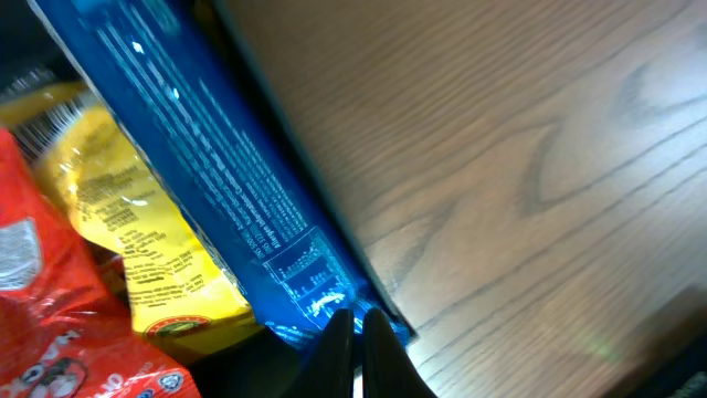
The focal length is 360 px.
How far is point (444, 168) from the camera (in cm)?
21.4
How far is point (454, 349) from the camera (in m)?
0.230
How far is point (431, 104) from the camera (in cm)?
20.7
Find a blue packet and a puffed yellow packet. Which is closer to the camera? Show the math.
Blue packet: at (232, 169), depth ≈ 11.2 cm
Puffed yellow packet: at (190, 309), depth ≈ 14.8 cm
Depths: 11.2 < 14.8
Closer: blue packet
